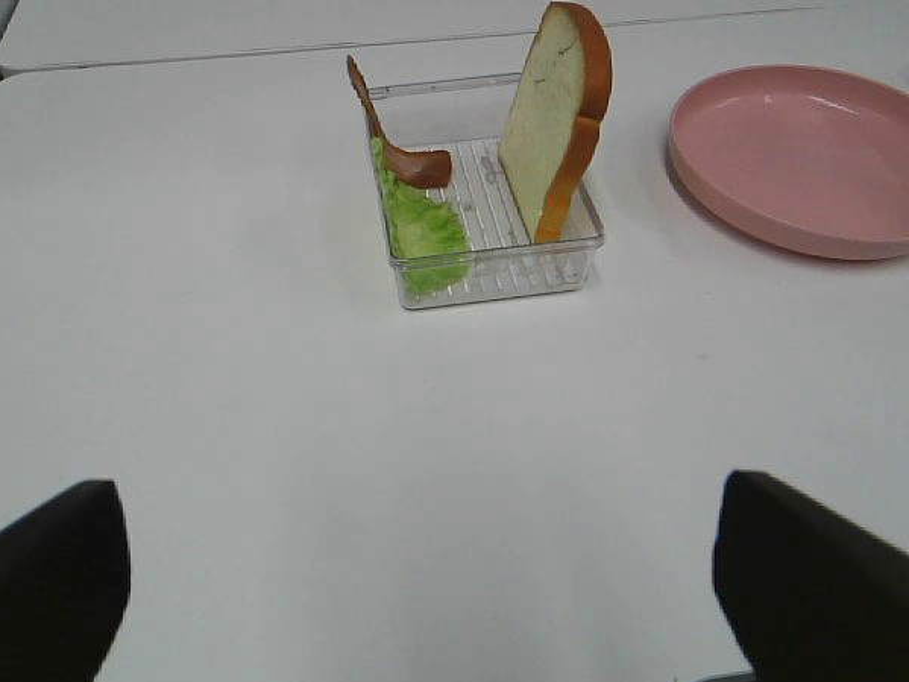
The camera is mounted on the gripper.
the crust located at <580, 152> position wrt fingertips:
10.3cm right, 1.2cm up and 36.4cm forward
